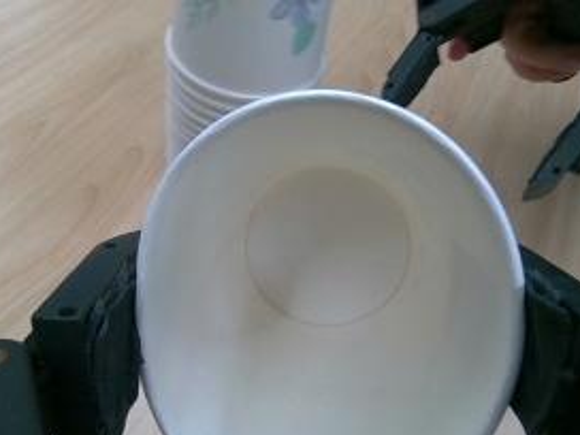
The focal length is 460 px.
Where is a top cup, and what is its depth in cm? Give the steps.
Position in the image: (246, 43)
Edge pixels: (173, 47), (323, 47)
Span in the image = 323 − 173 = 150 px
Real span ≈ 6.2 cm
Distance = focal length × real span / span in the image = 460 × 6.2 / 150 = 19.0 cm
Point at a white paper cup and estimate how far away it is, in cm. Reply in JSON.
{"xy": [329, 286], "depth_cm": 11.5}
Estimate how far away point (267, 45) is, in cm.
17.7
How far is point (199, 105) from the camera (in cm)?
20.2
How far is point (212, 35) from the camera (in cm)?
17.7
